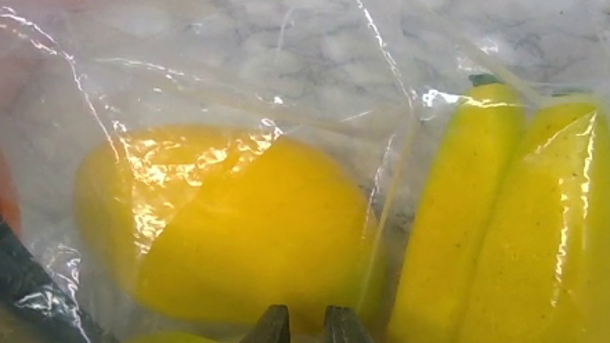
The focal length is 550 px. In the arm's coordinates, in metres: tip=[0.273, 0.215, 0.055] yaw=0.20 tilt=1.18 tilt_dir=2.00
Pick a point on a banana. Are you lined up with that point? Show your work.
Banana: at (484, 132)
Going straight down, the gripper lands at: (306, 315)
Offset right in the picture ≈ 0.052 m
Offset up in the picture ≈ 0.039 m
Picture right, in the arm's axes = (cos(yaw), sin(yaw)) = (cos(0.20), sin(0.20)) = (0.980, 0.199)
Picture up, in the arm's axes = (-sin(yaw), cos(yaw)) = (-0.199, 0.980)
Move = offset right × picture right + offset up × picture up = 0.052 × (0.980, 0.199) + 0.039 × (-0.199, 0.980) = (0.043, 0.049) m
Goal = tip + move = (0.273, 0.215) + (0.043, 0.049) = (0.316, 0.264) m
Length of the move = √(0.043² + 0.049²) = 0.065 m
Lined up (within 0.02 m)? 0.065 ≥ 0.02, so no
